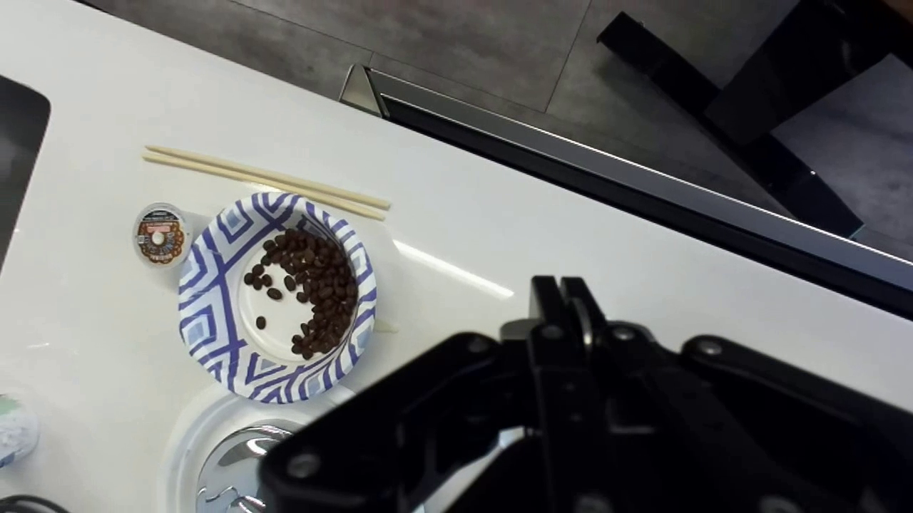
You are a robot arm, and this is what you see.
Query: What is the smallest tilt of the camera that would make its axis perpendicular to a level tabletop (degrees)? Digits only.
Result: 12
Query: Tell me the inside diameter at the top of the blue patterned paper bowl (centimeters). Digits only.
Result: 13.6
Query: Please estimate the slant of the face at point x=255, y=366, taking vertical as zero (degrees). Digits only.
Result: 23
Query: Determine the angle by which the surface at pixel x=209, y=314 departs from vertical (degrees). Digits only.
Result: 30
